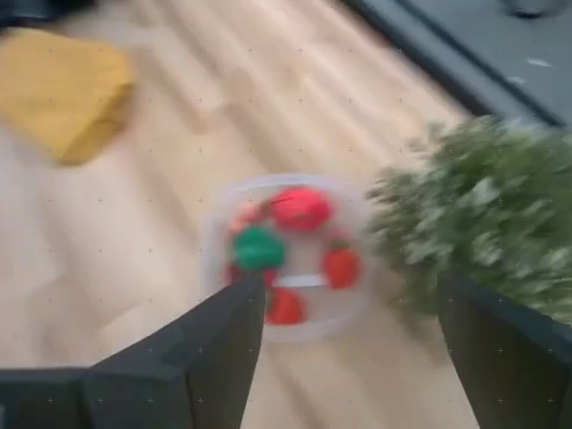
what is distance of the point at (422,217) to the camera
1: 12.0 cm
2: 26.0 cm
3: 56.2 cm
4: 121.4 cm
2
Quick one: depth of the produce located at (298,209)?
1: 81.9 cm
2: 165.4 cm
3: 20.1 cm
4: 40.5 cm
4
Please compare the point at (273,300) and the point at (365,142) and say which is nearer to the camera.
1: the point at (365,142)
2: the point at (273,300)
2
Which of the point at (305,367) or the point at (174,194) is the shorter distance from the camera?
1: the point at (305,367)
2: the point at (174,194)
1
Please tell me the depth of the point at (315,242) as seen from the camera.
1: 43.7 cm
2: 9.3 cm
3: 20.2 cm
1
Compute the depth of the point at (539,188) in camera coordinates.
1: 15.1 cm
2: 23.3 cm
2
